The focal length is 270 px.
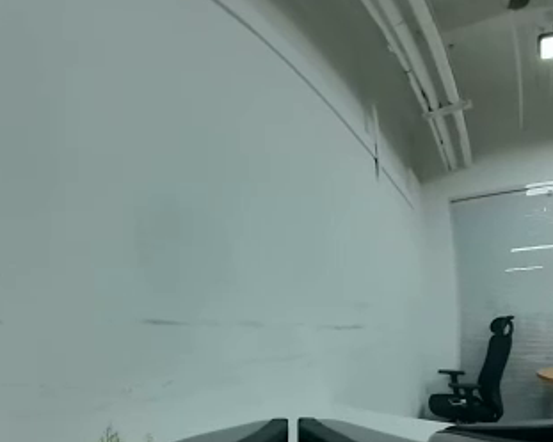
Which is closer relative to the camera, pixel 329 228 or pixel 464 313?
pixel 329 228

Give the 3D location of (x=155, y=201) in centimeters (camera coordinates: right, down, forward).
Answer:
(-24.3, -4.6, 53.6)

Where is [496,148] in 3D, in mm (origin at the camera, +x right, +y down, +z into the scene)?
(2266, -902, 2401)

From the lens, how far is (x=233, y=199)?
2.292 ft

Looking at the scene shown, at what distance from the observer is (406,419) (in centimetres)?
61.9

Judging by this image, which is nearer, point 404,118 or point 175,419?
point 175,419

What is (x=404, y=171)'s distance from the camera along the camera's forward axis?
7.496 ft

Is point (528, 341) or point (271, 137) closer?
point (271, 137)

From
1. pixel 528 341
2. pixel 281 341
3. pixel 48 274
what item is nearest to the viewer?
pixel 48 274

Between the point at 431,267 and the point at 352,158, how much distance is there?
1.766 meters

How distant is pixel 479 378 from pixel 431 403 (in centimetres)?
48.6

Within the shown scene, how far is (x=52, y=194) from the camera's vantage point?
39.0 centimetres

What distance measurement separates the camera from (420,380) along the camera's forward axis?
181.5cm

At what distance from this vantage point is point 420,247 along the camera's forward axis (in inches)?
90.97

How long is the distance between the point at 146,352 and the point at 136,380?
0.056m

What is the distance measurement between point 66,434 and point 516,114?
3888 mm

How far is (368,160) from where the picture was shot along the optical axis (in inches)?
61.88

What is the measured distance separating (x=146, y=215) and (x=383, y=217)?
1389 millimetres

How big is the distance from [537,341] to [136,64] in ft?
10.490

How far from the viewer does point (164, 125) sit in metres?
0.593

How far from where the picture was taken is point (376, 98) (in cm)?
203.1

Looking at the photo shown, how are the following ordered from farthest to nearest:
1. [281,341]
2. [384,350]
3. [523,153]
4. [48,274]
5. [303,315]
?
[523,153] → [384,350] → [303,315] → [281,341] → [48,274]

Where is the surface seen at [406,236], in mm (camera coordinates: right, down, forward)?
(991, 90, 1946)
